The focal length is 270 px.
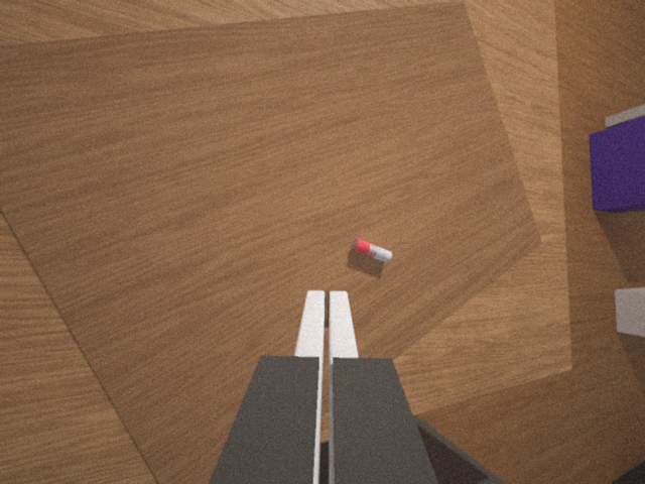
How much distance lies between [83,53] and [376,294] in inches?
14.23

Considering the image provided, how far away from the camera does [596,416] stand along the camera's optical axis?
1.618 meters

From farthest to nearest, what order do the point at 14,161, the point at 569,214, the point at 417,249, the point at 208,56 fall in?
the point at 569,214
the point at 417,249
the point at 208,56
the point at 14,161

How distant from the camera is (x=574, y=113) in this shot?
5.594ft

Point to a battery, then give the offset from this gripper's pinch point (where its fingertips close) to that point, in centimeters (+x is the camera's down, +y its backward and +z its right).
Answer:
[371,250], offset (-2.8, -14.2, 5.4)

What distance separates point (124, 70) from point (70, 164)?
0.095 metres

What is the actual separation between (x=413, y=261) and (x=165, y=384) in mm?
300

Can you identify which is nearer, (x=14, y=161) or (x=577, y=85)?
(x=14, y=161)

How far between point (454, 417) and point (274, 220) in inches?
52.79

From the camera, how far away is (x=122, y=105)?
0.233 m

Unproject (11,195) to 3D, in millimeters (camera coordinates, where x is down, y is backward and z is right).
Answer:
(-35, -202, -235)

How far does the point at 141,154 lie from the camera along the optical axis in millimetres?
236

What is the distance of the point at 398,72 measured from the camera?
14.11 inches

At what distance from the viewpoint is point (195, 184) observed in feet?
0.828

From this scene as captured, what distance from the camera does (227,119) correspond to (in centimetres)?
26.7

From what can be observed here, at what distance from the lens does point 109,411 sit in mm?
219

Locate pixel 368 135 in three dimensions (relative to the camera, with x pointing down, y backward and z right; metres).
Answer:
(-0.133, -0.334, 0.057)

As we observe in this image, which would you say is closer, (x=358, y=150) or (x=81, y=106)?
(x=81, y=106)
